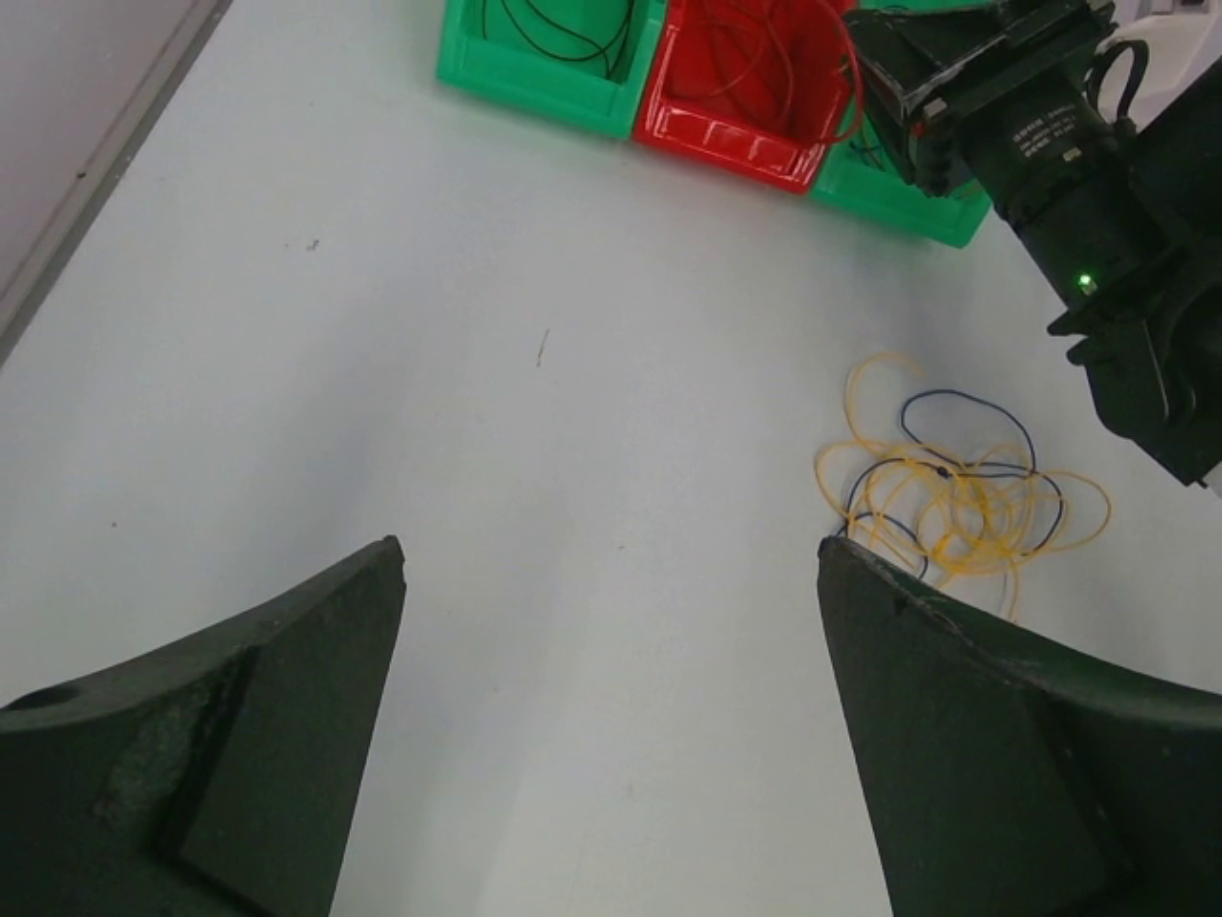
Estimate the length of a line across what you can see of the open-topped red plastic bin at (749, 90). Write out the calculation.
True size ≈ 12.0 cm
Opposite edges: (660, 50), (845, 102)
Apparent size = √((845 - 660)² + (102 - 50)²) = 192 px
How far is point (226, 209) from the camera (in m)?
0.407
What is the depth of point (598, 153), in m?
0.480
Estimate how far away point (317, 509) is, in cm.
37.7
